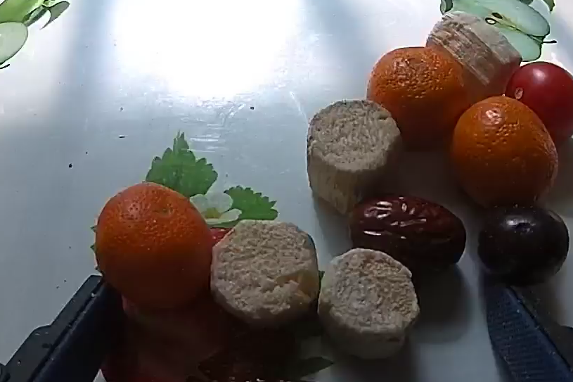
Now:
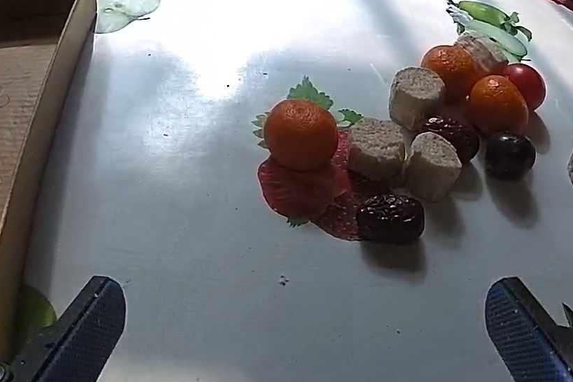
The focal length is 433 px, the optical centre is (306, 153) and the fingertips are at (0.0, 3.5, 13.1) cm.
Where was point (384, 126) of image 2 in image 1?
[274, 240]
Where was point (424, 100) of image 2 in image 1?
[356, 172]
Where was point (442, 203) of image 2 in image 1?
[391, 359]
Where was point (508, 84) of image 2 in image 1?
[520, 111]
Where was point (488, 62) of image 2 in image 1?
[488, 67]
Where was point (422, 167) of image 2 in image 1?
[338, 326]
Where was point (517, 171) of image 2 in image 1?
[536, 276]
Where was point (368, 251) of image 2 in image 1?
out of view
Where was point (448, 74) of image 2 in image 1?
[411, 105]
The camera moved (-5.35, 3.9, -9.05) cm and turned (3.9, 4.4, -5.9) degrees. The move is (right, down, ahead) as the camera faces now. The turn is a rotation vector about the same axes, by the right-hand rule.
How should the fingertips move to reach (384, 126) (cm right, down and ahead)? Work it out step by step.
Same point in image 1: (274, 240)
Lens distortion: small
With the camera's turn undone = (274, 240) rotated by (-3.9, -4.4, 5.9) degrees = (229, 266)
Disparity in x = 229 - 384 = -155 px
Pixels from centre = 229 - 306 = -77 px
Depth = (focal length * move right - pixels from centre * move ahead) / disparity = (433 * (-5.35) - (-77) * (-9.05)) / (-155) = (-2316.55 - 696.85) / (-155) = -3013.4 / (-155) = 19.4 cm
Right of the camera = (x - centre x) * depth / focal length = (384 - 306) * 19.4 / 433 = 3.5 cm
Down from the camera = (y - centre y) * depth / focal length = (126 - 153) * 19.4 / 433 = -1.2 cm
Offset = (right, down, depth) - fingertips = (3.5, -1.2, 19.4) - (0.0, 3.5, 13.1) = (3.5, -4.7, 6.3) cm
Between the fingers? no
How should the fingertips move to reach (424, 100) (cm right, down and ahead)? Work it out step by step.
Same point in image 1: (356, 172)
Lens distortion: small
With the camera's turn undone = (356, 172) rotated by (-3.9, -4.4, 5.9) degrees = (319, 205)
Disparity in x = 319 - 424 = -105 px
Pixels from centre = 319 - 306 = 13 px
Depth = (focal length * move right - pixels from centre * move ahead) / disparity = (433 * (-5.35) - 13 * (-9.05)) / (-105) = (-2316.55 - (-117.65)) / (-105) = -2198.9 / (-105) = 20.9 cm
Right of the camera ≈ 5.9 cm
Down from the camera ≈ -2.6 cm
Offset = (right, down, depth) - fingertips = (5.9, -2.6, 20.9) - (0.0, 3.5, 13.1) = (5.9, -6.1, 7.8) cm
Between the fingers? no
